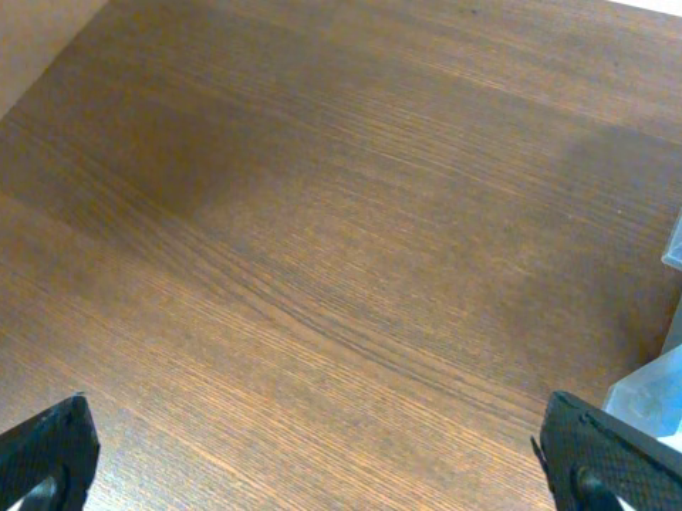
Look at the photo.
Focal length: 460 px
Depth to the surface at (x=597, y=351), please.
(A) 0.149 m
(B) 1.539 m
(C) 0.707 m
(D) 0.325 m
(D) 0.325 m
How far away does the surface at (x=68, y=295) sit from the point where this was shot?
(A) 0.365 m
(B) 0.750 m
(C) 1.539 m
(A) 0.365 m
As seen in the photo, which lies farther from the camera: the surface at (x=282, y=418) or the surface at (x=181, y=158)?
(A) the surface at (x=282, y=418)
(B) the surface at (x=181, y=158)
(B) the surface at (x=181, y=158)
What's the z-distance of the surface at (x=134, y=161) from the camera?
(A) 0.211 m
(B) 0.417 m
(B) 0.417 m
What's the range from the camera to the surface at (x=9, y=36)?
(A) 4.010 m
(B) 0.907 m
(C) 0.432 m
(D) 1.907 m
(C) 0.432 m
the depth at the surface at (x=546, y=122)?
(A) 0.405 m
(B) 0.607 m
(A) 0.405 m
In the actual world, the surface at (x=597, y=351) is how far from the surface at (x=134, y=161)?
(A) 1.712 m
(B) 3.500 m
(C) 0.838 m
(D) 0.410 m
(D) 0.410 m
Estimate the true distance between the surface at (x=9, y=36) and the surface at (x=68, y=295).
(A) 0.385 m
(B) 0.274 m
(B) 0.274 m
